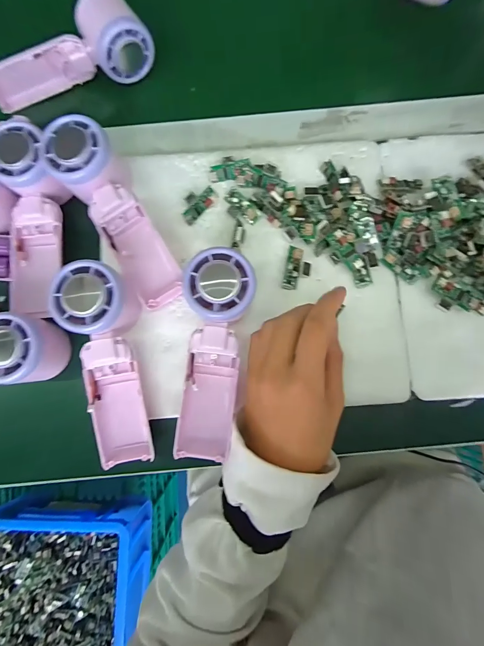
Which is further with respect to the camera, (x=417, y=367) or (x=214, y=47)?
(x=214, y=47)

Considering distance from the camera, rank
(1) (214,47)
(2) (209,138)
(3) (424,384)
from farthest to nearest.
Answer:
(1) (214,47) → (2) (209,138) → (3) (424,384)

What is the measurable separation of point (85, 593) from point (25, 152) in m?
0.60

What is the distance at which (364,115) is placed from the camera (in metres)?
0.34

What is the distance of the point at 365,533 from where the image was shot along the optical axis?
0.31 meters

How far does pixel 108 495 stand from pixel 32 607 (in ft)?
0.59

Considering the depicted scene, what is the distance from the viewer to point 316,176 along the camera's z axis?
318 mm

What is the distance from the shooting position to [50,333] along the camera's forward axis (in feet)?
0.90

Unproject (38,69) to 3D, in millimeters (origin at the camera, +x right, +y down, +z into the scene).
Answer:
(-197, -245, 319)

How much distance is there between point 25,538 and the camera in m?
0.49

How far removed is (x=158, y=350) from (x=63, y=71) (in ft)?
0.97

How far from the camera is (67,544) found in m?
0.50

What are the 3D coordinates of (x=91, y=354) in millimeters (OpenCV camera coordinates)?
(-121, 25, 266)

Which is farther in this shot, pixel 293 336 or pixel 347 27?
pixel 347 27

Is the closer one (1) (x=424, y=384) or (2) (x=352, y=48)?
(1) (x=424, y=384)

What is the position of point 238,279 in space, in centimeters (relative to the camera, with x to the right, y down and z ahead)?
(-0.3, -3.3, 24.8)

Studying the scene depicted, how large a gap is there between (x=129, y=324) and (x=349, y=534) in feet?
0.95

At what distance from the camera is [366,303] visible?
0.30m

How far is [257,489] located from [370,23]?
0.90 meters

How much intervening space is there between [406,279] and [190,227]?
205 millimetres

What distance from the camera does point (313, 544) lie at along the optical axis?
33.4 cm

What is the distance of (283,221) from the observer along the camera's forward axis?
11.81 inches

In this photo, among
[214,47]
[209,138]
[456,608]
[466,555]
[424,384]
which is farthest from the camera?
[214,47]
